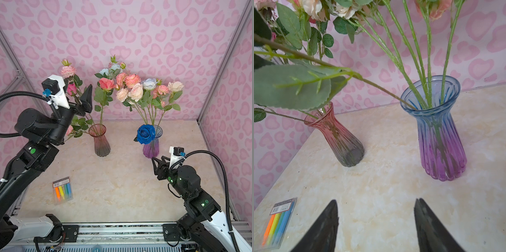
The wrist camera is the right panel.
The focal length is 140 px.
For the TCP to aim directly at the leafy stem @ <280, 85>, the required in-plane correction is 5.8 centimeters left and 6.9 centimeters up.
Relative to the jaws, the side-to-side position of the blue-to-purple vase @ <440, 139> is 13.2 centimeters right.
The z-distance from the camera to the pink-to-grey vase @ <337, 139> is 45.6 centimeters.
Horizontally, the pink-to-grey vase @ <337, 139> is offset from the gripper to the left.
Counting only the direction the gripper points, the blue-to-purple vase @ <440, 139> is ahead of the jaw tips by 17.6 centimeters.
